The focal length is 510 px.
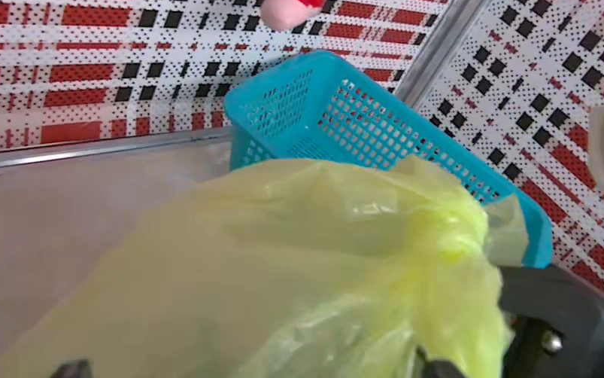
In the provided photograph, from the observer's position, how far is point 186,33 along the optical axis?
55.2 cm

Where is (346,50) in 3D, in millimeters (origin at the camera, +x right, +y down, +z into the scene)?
(65, -195, 747)

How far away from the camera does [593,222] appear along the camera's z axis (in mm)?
746

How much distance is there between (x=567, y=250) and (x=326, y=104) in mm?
388

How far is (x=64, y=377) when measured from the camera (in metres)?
0.09

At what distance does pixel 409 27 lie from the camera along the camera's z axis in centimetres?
78.8

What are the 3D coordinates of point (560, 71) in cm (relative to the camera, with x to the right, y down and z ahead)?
(35.9, -15.8, 73.5)

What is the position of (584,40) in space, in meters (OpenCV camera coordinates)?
(0.378, -0.192, 0.704)

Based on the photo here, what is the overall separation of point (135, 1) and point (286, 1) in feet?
0.52

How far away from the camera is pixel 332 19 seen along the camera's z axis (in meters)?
0.68

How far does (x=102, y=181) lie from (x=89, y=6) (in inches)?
6.62

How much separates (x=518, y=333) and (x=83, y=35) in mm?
438

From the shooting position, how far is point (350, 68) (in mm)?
699

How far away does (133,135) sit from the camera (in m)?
0.62

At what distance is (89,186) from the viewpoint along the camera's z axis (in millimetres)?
503

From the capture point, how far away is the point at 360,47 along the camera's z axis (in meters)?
0.76

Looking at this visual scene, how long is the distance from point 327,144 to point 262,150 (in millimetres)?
238
